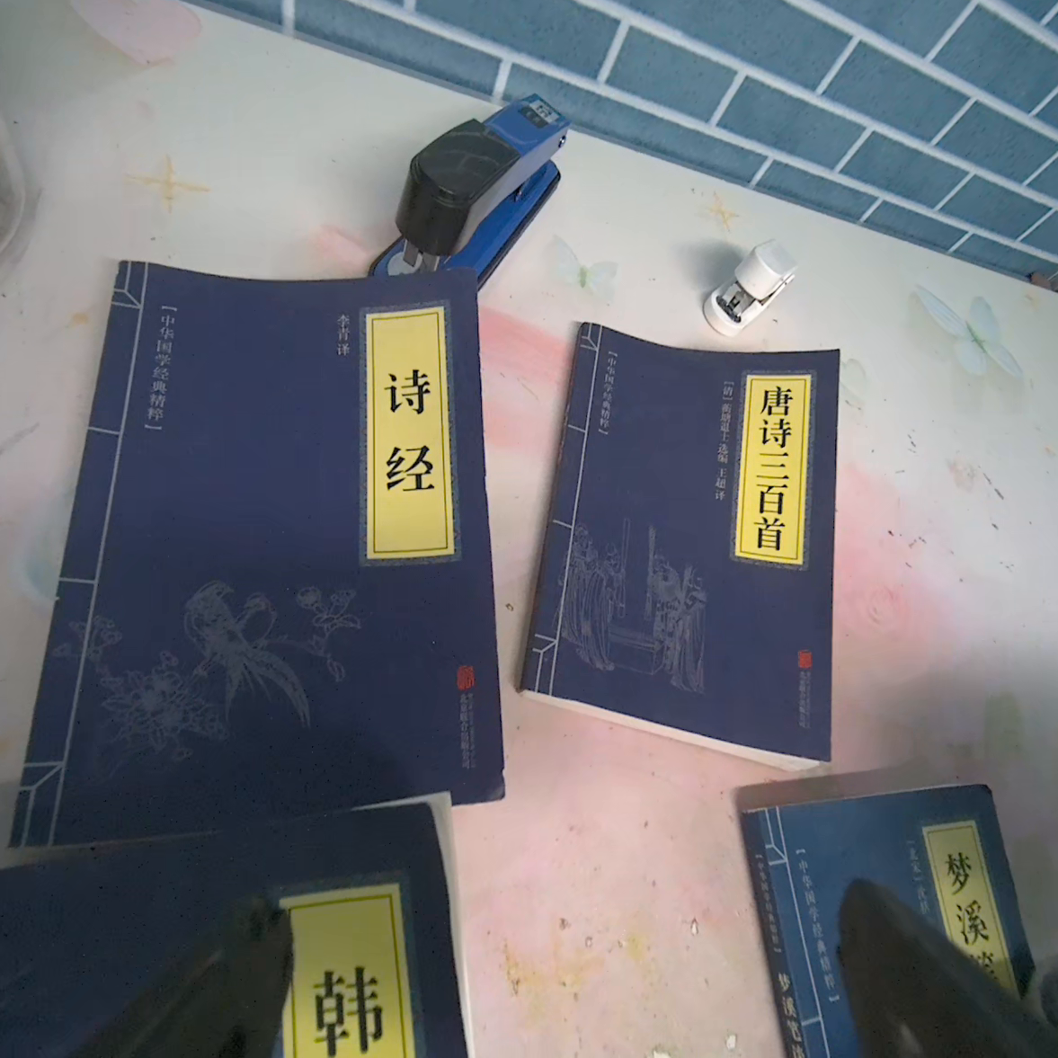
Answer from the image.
Prompt: Is the list [the book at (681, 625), the blue stapler] already sorted by image x from largest to smallest, with x growing rightward?
Response: yes

Prompt: To bring the blue stapler toward the book, should the gripper drag it leftward in the image?
Response: no

